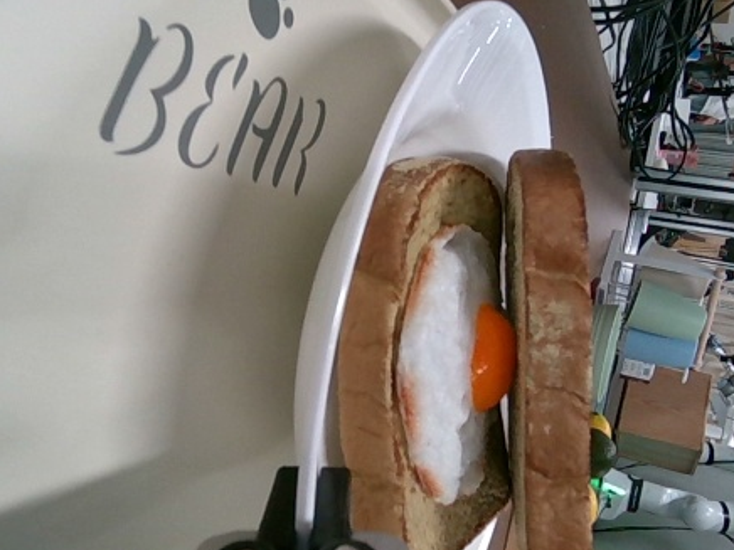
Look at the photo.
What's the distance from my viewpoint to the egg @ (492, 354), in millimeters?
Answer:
211mm
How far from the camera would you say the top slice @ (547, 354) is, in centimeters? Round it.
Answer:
19cm
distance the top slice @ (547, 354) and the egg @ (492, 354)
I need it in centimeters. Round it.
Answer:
3cm
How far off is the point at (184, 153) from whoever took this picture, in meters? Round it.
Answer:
0.15m
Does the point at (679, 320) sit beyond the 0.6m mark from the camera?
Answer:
yes
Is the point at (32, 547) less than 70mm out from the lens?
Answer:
no
